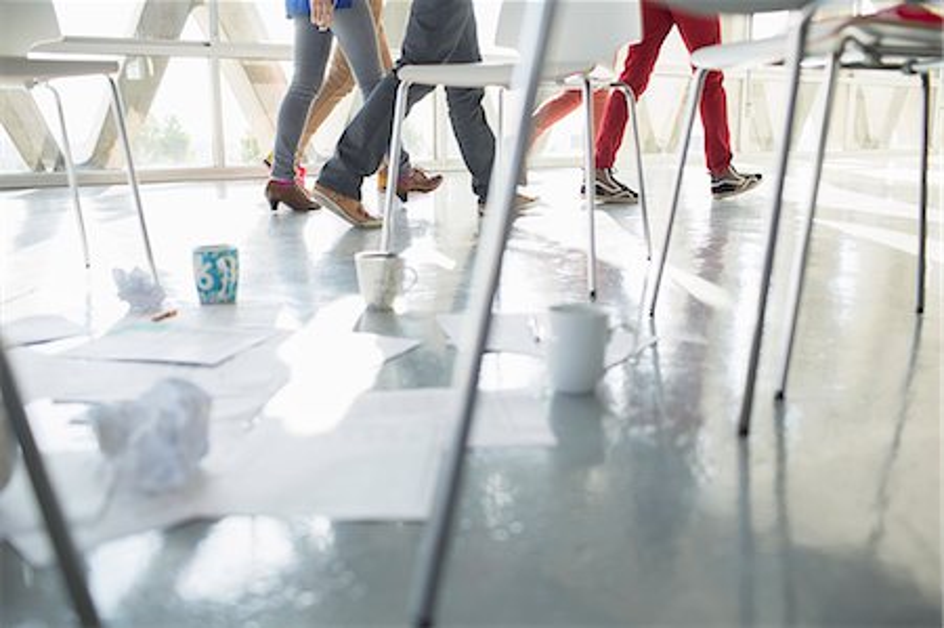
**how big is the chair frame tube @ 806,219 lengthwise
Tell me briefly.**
0.44 metres.

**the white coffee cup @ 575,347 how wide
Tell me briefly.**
It measures about 0.07 metres.

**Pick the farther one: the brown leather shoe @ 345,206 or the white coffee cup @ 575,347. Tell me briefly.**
I think the brown leather shoe.

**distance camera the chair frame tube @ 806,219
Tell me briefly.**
About 1.67 metres.

